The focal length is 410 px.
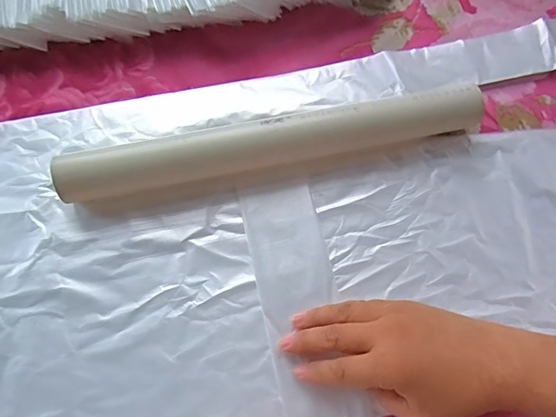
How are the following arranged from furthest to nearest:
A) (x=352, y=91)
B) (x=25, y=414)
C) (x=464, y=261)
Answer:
(x=352, y=91), (x=464, y=261), (x=25, y=414)

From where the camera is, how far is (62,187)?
316mm

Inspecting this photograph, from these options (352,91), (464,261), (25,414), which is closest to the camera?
(25,414)

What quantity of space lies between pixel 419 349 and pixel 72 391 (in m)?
0.25

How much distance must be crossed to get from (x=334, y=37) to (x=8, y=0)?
0.30 metres

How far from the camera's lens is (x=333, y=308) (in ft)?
0.98

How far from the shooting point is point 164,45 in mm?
405

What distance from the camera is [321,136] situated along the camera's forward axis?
1.132 feet

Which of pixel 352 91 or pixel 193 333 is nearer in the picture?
pixel 193 333

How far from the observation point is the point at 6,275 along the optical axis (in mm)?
322

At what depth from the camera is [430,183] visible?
36.3cm

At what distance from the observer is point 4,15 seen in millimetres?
364

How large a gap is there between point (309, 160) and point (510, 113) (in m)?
0.20

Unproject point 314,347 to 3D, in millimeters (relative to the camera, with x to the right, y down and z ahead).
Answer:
(26, 98, 291)

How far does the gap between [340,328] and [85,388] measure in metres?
0.19

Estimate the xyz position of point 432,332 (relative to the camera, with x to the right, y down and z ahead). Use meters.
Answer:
(0.099, 0.079, 0.262)

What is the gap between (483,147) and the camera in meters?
0.37

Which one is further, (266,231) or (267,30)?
(267,30)

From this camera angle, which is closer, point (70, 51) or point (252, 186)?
point (252, 186)

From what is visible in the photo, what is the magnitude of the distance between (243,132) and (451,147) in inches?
7.45

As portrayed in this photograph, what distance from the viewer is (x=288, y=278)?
331 mm

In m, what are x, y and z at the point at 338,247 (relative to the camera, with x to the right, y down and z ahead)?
(0.050, 0.032, 0.342)

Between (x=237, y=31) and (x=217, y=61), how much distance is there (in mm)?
40
